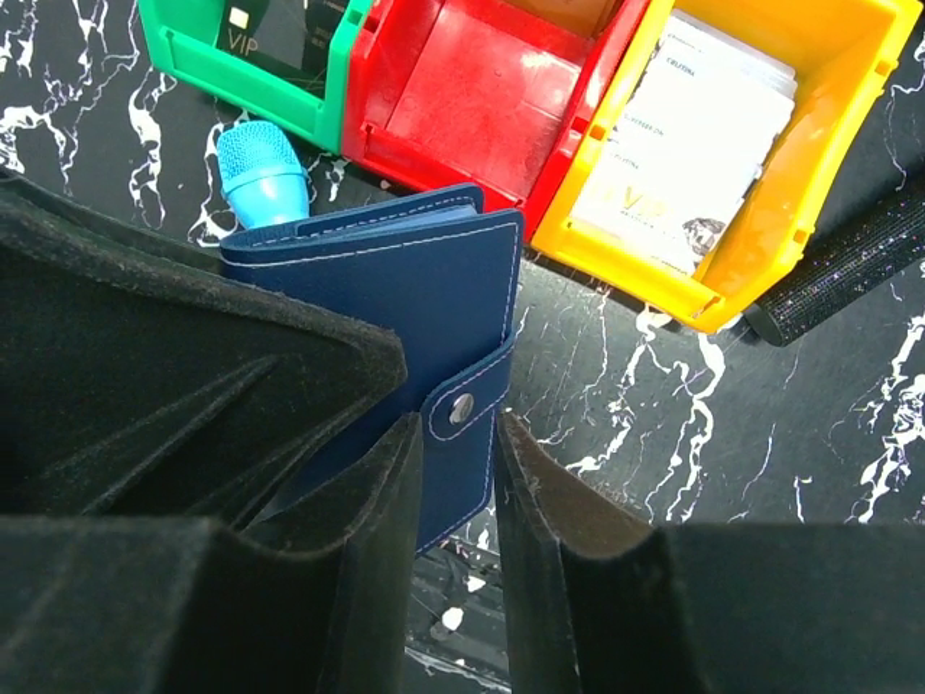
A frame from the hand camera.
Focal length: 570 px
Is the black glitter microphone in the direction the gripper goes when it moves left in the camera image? no
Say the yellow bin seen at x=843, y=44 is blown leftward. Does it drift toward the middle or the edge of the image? the middle
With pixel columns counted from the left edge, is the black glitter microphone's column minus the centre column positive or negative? positive
